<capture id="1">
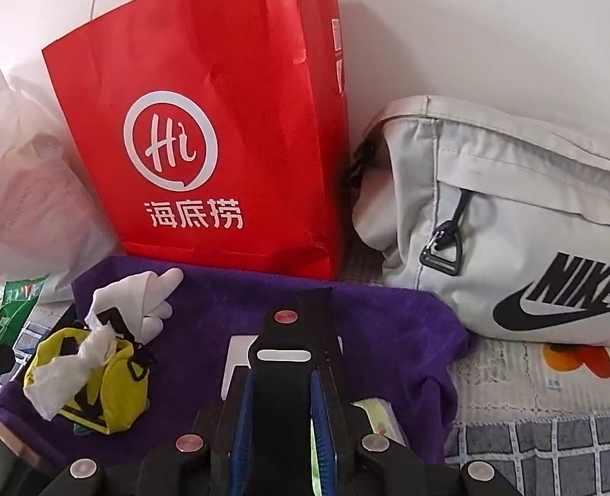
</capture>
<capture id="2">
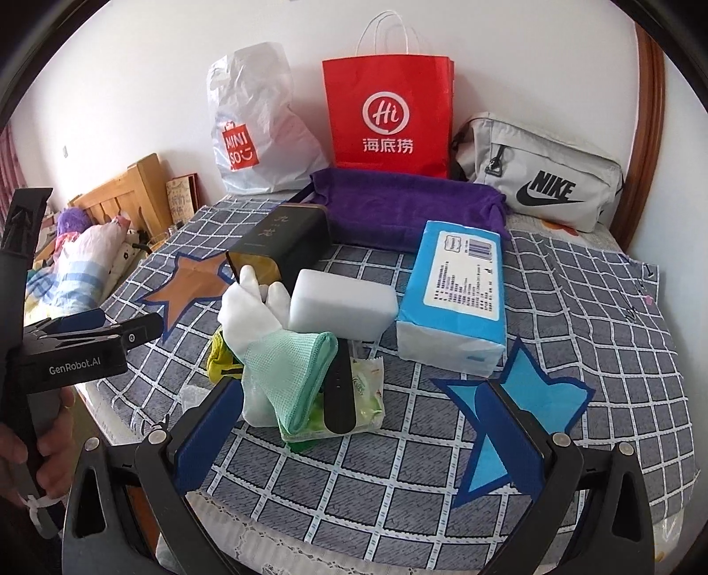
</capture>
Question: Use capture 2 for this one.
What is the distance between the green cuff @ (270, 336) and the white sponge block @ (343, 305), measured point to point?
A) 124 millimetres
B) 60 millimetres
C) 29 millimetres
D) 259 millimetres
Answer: B

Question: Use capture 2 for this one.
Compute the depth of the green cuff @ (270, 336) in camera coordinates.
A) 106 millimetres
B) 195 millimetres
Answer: B

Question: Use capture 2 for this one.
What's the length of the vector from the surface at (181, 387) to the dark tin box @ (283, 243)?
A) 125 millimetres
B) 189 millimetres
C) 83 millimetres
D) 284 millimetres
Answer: B

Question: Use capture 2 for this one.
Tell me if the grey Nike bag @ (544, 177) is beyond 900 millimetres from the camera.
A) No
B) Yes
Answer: A

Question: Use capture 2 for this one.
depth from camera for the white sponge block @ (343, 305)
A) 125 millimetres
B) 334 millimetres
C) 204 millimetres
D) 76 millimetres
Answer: C

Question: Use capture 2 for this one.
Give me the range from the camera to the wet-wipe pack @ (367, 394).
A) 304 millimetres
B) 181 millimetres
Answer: B

